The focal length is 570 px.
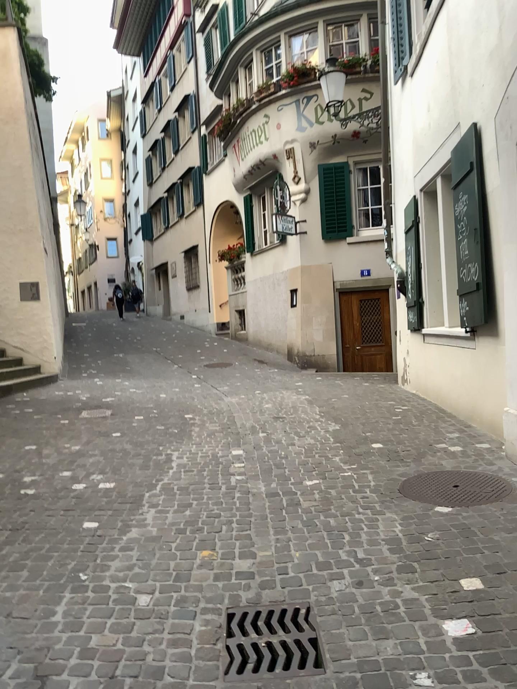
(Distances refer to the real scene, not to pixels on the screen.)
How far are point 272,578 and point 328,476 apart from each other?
1502mm

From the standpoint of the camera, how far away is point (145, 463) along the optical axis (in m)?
4.59

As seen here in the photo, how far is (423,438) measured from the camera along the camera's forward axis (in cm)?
492

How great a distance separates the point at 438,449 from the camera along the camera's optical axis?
4586mm

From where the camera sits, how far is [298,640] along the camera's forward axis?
223cm

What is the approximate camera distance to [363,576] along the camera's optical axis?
268cm

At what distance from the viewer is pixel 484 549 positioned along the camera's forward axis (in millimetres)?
2828

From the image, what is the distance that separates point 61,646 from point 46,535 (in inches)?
44.0

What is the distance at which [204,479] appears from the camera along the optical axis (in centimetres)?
416

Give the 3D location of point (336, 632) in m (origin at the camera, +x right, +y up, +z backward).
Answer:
(0.31, -1.16, -2.25)

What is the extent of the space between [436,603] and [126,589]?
136cm

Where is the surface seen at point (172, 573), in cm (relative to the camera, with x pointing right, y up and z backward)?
(-41, -114, -277)

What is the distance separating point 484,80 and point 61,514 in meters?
4.28

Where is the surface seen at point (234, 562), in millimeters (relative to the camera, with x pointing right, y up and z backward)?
(-116, -1135, -2885)

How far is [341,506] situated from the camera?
3.57m

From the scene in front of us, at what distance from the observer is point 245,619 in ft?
7.86
